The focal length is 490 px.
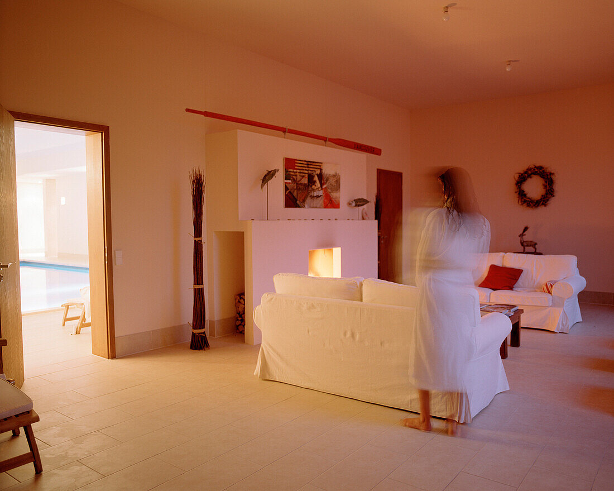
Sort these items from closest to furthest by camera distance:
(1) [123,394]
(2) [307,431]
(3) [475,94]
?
(2) [307,431], (1) [123,394], (3) [475,94]

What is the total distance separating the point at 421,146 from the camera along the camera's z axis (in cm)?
950

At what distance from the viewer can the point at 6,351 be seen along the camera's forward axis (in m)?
3.65

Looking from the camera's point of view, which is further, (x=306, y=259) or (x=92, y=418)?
(x=306, y=259)

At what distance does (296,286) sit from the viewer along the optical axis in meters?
4.02

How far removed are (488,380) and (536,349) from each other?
1.83 m

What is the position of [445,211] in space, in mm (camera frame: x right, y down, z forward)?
(828, -201, 2920)

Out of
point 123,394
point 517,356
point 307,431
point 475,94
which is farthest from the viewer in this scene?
point 475,94

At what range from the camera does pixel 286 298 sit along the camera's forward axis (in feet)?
12.8

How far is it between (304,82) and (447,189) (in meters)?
4.59

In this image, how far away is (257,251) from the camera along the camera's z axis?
17.6 feet

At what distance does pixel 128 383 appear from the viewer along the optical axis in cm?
406

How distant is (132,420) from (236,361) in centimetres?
147

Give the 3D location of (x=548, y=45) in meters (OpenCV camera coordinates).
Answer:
(2.95, -2.44, 5.94)

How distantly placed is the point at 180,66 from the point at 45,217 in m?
12.6

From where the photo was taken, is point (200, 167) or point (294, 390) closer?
point (294, 390)

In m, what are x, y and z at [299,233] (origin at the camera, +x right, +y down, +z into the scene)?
(-0.09, -0.14, 5.95)

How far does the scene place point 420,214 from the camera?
3.03 meters

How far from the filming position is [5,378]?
2922 mm

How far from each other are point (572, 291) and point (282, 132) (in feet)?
13.5

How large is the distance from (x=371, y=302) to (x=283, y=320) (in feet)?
2.50

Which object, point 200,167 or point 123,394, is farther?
point 200,167

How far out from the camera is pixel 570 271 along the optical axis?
630 cm
